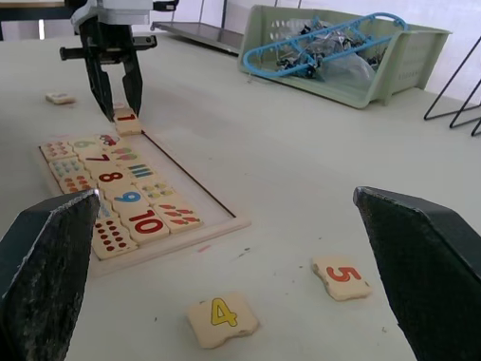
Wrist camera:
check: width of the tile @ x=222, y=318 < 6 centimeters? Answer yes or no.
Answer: Yes.
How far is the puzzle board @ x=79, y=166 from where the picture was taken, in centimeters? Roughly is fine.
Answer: 34
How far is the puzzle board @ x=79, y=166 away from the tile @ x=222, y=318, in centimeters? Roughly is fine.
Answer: 20
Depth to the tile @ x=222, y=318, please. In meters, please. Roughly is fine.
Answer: 0.21
